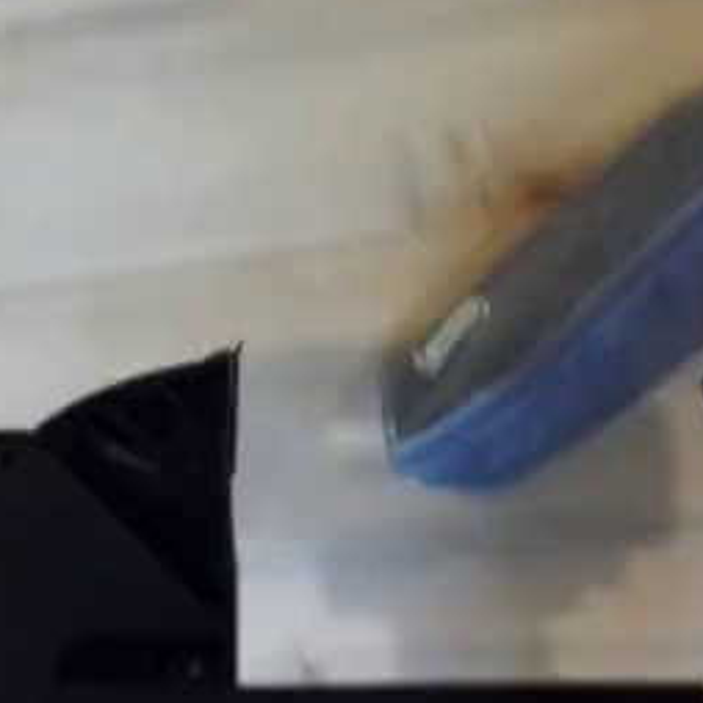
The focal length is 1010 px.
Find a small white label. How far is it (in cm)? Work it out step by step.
Location: (466, 316)
Edge pixels: (418, 371), (483, 299)
Span in the image = √((483 − 418)² + (371 − 299)²) = 97 px
Physical span ≈ 4.0 cm
Depth = focal length × physical span / span in the image = 1010 × 4.0 / 97 = 41.6 cm
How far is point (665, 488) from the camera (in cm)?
44.6
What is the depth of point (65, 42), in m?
0.50
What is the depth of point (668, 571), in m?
0.44
